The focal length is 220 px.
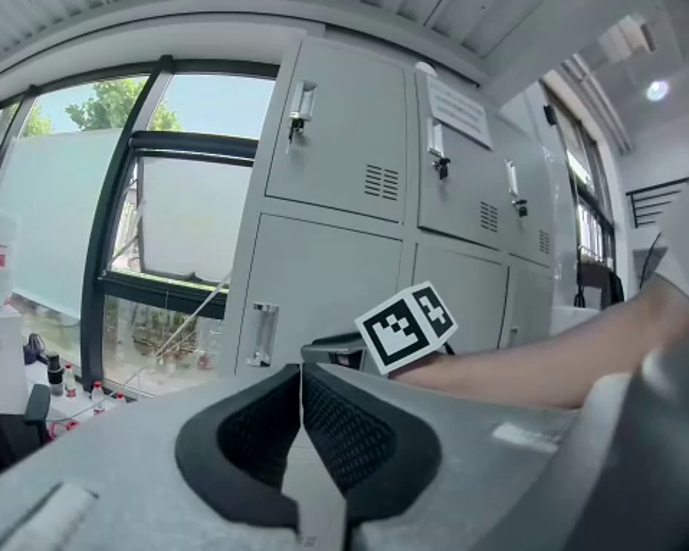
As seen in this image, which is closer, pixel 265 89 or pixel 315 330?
pixel 315 330

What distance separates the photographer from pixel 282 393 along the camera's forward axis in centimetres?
8.9

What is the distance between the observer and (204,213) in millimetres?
1033

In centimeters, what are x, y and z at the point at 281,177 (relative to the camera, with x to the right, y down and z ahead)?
(-10.5, -16.9, 33.8)

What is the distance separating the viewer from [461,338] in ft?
1.48

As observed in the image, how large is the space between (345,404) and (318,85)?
52.4 centimetres

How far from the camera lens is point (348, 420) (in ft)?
0.25

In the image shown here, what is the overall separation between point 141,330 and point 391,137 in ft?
5.19

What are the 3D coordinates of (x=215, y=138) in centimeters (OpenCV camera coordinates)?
(-66.5, -72.8, 88.6)

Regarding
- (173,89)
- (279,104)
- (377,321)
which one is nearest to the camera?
(377,321)

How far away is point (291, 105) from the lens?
0.34 m

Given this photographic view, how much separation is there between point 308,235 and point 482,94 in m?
1.82

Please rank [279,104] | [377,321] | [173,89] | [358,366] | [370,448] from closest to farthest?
[370,448], [377,321], [358,366], [279,104], [173,89]

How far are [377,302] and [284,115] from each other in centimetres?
39.0

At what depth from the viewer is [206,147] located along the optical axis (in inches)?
34.73

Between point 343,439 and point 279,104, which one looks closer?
point 343,439

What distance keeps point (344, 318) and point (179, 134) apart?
1293 millimetres

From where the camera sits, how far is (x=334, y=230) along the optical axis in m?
0.37

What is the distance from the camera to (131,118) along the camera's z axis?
0.69 metres

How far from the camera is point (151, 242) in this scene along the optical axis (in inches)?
38.55

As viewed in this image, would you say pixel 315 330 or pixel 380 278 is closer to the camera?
pixel 315 330

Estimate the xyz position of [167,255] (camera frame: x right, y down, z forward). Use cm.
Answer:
(-103.8, -10.5, 102.0)

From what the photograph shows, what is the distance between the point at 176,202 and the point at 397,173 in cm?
123.2
